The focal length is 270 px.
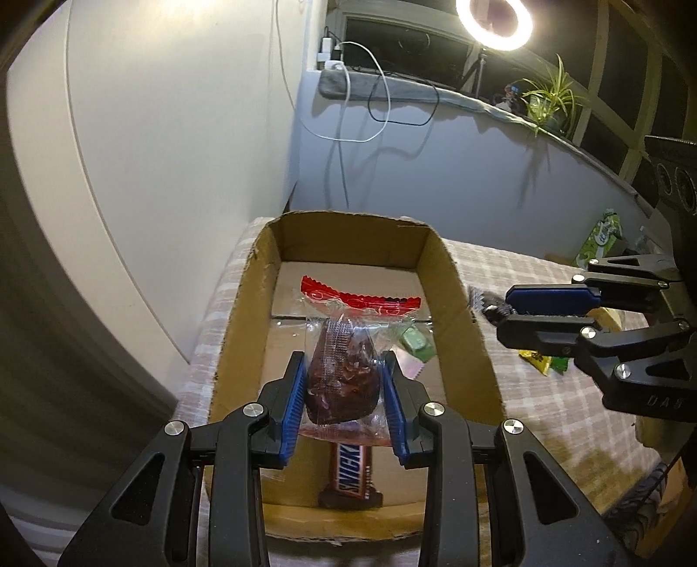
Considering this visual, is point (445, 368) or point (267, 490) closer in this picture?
point (267, 490)

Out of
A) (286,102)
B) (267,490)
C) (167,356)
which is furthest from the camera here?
(286,102)

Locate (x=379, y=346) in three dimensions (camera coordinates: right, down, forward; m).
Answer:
(0.015, 0.024, 0.111)

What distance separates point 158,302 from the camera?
168mm

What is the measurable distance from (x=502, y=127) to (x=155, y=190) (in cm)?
79.4

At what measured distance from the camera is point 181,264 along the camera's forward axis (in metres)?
0.20

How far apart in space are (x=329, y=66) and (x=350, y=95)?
17.0 cm

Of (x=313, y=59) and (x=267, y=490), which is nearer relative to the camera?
(x=267, y=490)

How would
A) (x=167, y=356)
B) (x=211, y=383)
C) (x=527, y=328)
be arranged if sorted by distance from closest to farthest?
(x=527, y=328) → (x=167, y=356) → (x=211, y=383)

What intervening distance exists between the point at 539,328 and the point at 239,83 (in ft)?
1.16

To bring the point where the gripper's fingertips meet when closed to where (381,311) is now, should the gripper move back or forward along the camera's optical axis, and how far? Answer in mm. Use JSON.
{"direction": "back", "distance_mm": 18}

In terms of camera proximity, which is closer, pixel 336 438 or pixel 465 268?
pixel 336 438

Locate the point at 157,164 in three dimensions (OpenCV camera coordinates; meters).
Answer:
(-0.130, -0.087, 0.139)

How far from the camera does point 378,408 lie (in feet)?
0.34

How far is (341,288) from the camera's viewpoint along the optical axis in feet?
0.89

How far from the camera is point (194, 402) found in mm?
180

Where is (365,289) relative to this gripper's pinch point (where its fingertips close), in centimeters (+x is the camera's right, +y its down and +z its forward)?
(2.2, -3.5, 14.3)

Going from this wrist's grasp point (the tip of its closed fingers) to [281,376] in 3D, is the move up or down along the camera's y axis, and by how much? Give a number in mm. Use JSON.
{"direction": "down", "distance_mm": 35}

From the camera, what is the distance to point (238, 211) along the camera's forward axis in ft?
1.07

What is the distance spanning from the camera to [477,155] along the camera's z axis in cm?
61.9

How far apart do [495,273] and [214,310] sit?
13.85 inches

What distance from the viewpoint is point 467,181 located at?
2.244 ft

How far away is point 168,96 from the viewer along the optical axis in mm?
122

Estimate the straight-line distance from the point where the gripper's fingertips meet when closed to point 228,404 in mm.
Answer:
76

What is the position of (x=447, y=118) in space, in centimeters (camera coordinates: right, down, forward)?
(27.1, -44.6, 55.8)

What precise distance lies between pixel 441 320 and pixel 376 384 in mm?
151

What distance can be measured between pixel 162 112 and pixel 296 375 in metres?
0.19
